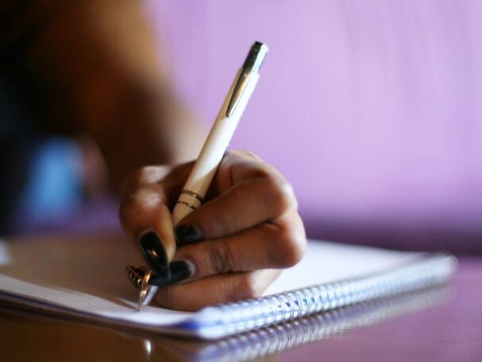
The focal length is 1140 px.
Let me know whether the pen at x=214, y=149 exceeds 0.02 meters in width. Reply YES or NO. NO
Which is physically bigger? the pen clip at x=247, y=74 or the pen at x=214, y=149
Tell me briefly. The pen wins.
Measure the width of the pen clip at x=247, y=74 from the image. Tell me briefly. The pen clip at x=247, y=74: about 0.007 meters.
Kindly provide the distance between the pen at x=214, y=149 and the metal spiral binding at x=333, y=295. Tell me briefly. 0.087 meters or so.
